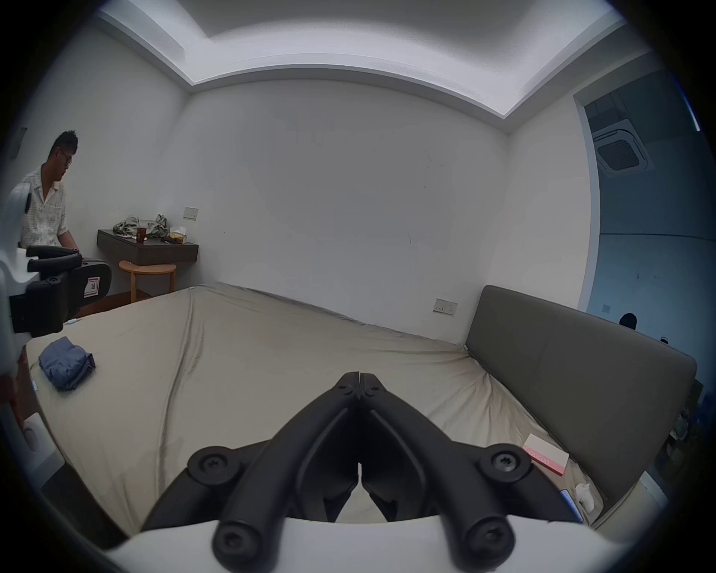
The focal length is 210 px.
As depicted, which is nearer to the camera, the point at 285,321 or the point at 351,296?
the point at 285,321

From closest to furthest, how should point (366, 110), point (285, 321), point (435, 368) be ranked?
1. point (435, 368)
2. point (285, 321)
3. point (366, 110)

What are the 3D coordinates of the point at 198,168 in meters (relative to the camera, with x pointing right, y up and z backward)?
(-1.408, 1.045, -1.332)

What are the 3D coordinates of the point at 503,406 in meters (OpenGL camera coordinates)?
(0.656, -0.536, -0.711)

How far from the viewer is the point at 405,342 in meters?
1.297

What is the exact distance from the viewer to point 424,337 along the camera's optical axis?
1.487 metres

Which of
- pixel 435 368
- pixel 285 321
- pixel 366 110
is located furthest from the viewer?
pixel 366 110

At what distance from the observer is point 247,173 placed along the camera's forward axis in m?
1.348

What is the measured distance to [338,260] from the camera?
1.441 m

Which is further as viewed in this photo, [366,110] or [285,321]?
[366,110]

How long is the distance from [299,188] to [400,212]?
28.72 inches

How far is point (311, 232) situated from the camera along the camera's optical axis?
4.637ft

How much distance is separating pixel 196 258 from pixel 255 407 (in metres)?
1.561

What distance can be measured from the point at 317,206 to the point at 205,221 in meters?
0.980

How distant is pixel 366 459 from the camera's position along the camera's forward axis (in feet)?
0.270

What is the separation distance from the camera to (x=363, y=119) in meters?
1.277

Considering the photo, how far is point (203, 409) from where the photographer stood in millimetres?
392

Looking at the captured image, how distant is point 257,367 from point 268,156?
1.480m

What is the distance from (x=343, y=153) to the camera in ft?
4.344

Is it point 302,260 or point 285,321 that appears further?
point 302,260

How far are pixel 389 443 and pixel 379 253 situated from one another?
1400 millimetres

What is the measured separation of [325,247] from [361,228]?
27.9 cm

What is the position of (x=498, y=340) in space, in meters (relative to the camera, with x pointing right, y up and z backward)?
(0.858, -0.322, -1.087)
